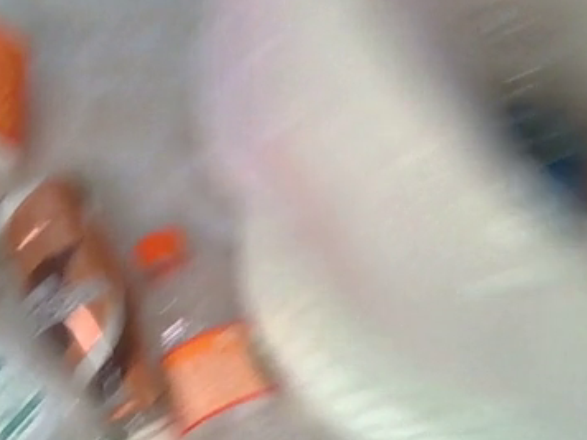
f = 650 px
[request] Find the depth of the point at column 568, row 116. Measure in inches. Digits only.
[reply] 14.3
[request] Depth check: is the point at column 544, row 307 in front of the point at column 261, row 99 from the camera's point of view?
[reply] yes
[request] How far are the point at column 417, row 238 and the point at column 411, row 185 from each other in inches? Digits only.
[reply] 0.5
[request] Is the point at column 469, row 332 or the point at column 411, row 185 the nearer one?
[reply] point at column 411, row 185
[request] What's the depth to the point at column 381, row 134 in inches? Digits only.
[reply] 4.8
